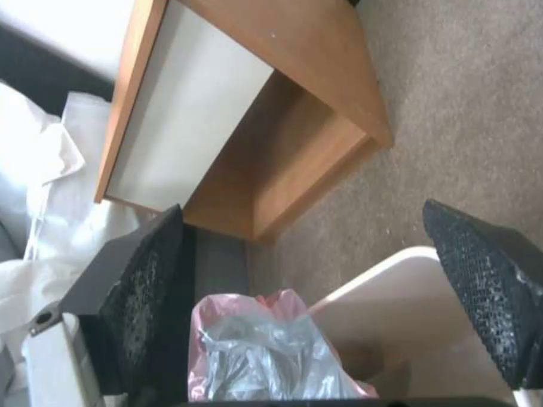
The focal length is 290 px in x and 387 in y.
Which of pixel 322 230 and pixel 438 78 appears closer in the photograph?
pixel 438 78

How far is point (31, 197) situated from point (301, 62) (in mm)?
615

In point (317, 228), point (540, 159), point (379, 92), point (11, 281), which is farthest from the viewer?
point (317, 228)

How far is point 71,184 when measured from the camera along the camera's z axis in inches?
24.73

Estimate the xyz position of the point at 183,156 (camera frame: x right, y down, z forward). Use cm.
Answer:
(-15.7, -6.2, 51.9)

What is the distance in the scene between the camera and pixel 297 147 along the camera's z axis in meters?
0.696

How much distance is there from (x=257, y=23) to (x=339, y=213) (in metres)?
0.361

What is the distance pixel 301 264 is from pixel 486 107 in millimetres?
441

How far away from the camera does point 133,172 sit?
21.14 inches

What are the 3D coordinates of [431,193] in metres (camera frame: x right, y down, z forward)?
(0.273, -0.012, 0.486)

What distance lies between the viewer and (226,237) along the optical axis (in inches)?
35.29

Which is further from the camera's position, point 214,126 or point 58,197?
point 58,197

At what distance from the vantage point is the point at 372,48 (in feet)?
2.113

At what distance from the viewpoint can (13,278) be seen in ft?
1.513

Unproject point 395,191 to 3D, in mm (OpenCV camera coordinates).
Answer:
(233, -16, 542)

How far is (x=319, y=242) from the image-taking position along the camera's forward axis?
67.6 cm

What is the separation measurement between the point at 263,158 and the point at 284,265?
8.98 inches

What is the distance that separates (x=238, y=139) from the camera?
86.6 centimetres

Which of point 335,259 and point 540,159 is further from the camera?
point 335,259

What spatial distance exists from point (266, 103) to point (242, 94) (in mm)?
418

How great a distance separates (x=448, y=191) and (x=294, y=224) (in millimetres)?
376

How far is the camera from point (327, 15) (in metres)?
0.573

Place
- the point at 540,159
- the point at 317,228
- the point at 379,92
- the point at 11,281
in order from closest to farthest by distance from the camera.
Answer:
1. the point at 540,159
2. the point at 11,281
3. the point at 379,92
4. the point at 317,228
